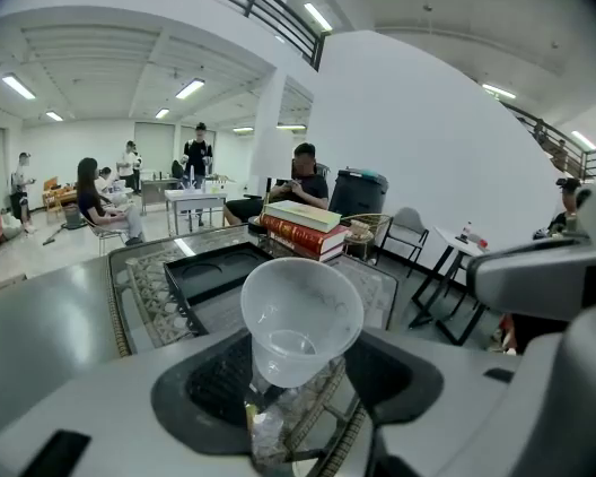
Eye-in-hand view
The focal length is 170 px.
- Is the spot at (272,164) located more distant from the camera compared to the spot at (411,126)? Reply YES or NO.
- NO
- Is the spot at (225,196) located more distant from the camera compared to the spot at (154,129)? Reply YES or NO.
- NO
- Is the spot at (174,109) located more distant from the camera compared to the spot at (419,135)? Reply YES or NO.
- YES
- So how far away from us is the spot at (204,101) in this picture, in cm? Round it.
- 344 cm
